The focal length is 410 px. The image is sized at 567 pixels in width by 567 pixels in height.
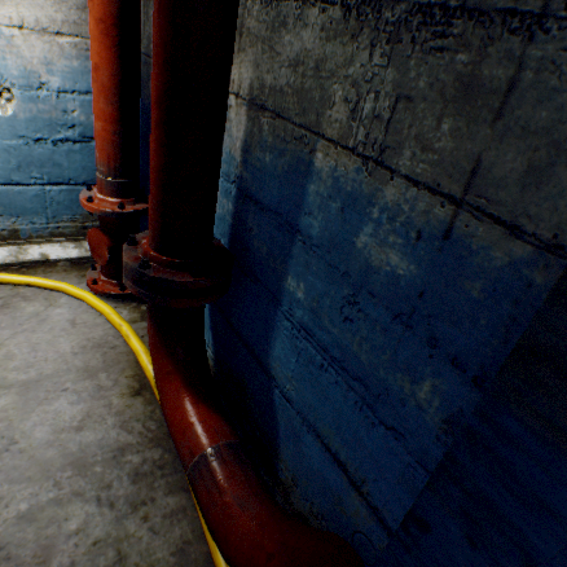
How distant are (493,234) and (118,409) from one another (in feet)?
6.64

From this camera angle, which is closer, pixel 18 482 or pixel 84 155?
pixel 18 482

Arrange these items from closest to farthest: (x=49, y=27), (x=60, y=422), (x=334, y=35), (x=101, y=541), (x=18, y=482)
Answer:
(x=334, y=35)
(x=101, y=541)
(x=18, y=482)
(x=60, y=422)
(x=49, y=27)

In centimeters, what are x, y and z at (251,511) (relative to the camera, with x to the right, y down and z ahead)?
(-12, 83, 145)

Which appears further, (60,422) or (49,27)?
(49,27)

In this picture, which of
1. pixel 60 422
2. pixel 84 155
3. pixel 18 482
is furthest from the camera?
pixel 84 155

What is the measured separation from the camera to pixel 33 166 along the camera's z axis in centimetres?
295

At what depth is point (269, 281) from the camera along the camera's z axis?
167 centimetres

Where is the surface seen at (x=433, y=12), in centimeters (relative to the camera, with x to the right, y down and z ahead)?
(32, -59, 96)

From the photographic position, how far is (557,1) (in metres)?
0.76

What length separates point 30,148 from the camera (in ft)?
9.48

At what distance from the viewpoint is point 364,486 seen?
1.34 metres

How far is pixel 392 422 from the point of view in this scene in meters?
1.20

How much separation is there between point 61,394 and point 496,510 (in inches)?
87.5

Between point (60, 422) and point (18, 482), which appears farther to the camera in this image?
point (60, 422)

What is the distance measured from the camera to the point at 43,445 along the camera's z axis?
1912 millimetres

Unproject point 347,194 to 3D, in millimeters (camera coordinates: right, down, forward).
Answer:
(185, -257, 1246)

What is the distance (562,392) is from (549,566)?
607mm

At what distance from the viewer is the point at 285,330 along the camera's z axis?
1.62m

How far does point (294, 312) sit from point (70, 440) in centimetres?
135

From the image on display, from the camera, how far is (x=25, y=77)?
268cm

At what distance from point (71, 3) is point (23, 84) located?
1.95 feet

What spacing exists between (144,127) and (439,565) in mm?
2851
